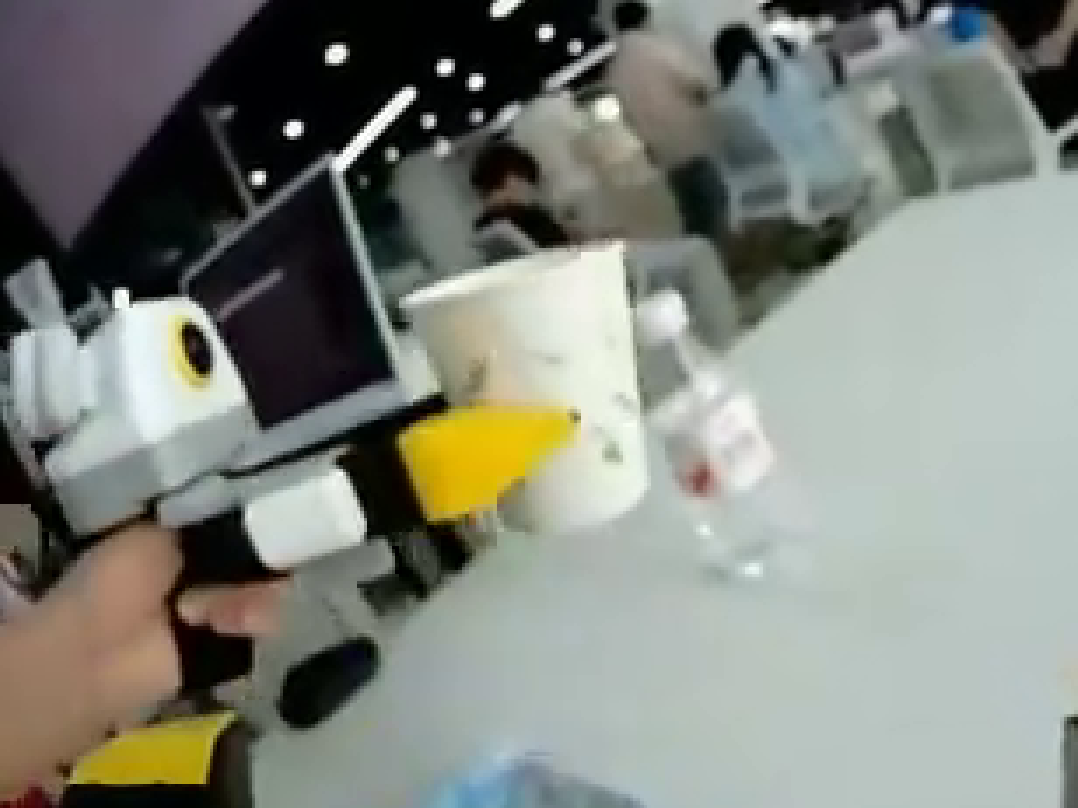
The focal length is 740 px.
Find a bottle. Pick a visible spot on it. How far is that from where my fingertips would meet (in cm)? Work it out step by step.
Where the fingertips would meet: at (714, 707), depth ≈ 12.8 cm
Bottle: at (701, 410), depth ≈ 39.5 cm
Ahead = object depth - fingertip depth = 39.5 - 12.8 = 26.7 cm
Right of the fingertips ≈ 1.5 cm
Down from the fingertips ≈ -5.2 cm
Distance = √(ahead² + right² + down²) = √(26.7² + 1.5² + (-5.2)²) = 27.2 cm
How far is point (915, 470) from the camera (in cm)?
45.8
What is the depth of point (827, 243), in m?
2.991
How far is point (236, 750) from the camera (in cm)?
9.0
